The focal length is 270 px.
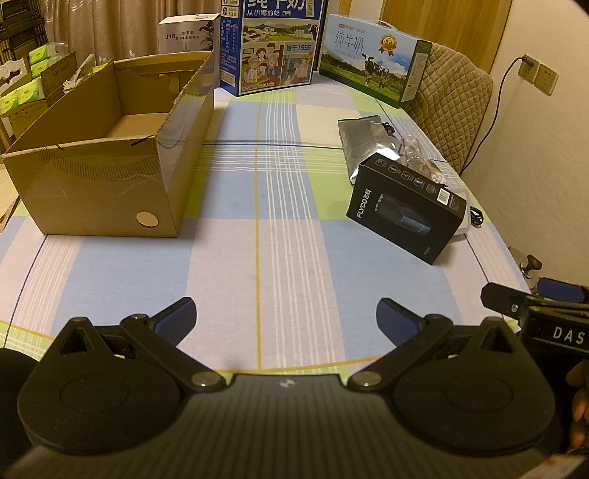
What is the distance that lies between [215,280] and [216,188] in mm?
143

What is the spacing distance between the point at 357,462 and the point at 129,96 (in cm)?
62.2

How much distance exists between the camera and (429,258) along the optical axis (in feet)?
0.981

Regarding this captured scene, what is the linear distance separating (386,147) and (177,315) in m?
0.382

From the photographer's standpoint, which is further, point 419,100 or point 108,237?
point 419,100

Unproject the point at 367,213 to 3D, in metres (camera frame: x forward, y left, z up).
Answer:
(0.321, -0.096, 0.025)

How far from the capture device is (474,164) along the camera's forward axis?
0.901 metres

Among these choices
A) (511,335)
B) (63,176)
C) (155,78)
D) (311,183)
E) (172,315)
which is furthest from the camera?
(155,78)

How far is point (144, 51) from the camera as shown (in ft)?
4.138

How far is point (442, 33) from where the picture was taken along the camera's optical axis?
62.4 cm

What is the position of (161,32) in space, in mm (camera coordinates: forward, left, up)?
(448, 286, 456)

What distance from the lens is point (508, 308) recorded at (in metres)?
0.138

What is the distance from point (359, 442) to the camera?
0.040 meters

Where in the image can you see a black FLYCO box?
(405, 210)

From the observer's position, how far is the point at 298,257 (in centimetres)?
29.5

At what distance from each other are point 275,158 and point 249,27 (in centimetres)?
31.5

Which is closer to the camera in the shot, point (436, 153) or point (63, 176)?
point (63, 176)

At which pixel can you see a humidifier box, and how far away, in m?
[187,35], 0.466 m

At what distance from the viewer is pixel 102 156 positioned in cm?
19.9
